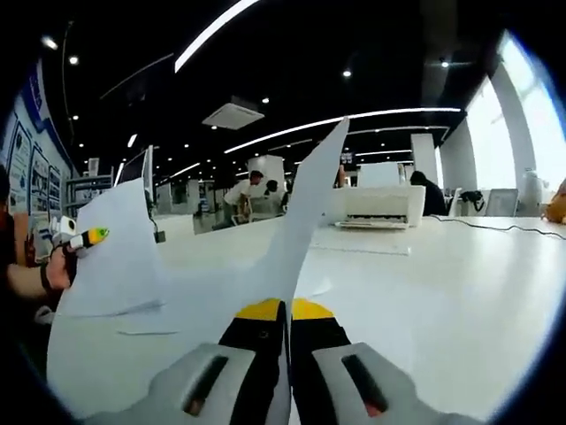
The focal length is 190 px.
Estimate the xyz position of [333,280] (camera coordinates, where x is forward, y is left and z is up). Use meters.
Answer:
(0.268, -0.077, -0.100)

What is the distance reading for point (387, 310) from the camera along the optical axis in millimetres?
166

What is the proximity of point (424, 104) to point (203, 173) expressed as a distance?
572.0cm

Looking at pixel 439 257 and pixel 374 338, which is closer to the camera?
pixel 374 338

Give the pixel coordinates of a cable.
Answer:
(495,227)

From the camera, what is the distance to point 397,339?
11.7 centimetres

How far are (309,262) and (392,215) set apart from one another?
45.4 cm

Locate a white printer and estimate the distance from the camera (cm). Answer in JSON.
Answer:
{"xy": [380, 205], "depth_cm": 62.6}

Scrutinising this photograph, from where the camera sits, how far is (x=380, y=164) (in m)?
0.847

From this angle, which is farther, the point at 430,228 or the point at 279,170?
the point at 279,170

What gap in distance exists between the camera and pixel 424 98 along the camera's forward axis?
2.342 metres

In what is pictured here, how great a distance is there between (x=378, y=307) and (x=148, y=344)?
0.254 metres

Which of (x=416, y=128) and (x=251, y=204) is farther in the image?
(x=416, y=128)

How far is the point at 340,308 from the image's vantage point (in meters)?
0.190

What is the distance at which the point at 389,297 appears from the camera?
192 millimetres

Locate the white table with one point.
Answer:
[442, 301]

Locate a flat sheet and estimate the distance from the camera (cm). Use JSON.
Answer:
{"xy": [358, 241], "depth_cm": 46.4}

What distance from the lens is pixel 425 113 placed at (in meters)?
3.037

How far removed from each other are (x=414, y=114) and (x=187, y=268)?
5182mm

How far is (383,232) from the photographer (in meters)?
0.527

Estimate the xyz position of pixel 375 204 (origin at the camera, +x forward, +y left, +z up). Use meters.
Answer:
(0.634, -0.341, 0.041)
